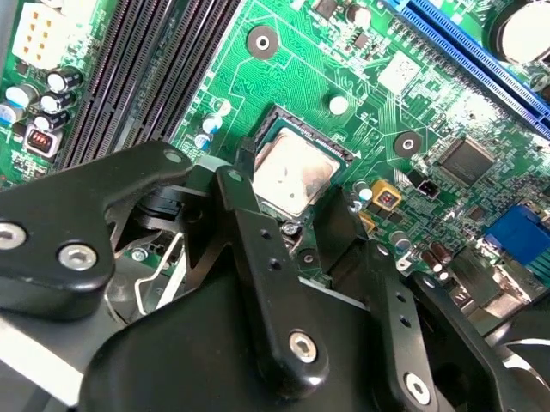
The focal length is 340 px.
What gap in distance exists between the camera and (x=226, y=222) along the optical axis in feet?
0.30

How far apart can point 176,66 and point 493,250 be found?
0.575 feet

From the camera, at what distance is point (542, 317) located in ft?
0.41

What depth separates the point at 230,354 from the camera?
0.206ft

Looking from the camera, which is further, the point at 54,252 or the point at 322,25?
the point at 322,25

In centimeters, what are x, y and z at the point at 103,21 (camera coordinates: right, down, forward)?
(-6.2, -6.7, 12.3)

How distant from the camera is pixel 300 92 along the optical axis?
137 mm

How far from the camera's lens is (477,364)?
0.09 metres

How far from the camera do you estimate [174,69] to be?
0.416ft

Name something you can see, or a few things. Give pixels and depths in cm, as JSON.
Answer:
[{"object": "cpu", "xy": [292, 172], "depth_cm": 14.8}]

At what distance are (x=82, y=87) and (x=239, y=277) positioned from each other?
10.8 cm

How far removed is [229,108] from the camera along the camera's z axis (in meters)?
0.14

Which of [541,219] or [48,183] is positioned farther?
[541,219]

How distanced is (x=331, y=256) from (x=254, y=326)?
2.81 inches

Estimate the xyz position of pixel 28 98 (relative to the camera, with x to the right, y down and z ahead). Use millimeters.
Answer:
(-94, -41, 128)

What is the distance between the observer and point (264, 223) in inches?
3.65

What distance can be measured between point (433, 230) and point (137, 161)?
145mm

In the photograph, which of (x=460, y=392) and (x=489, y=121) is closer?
(x=460, y=392)
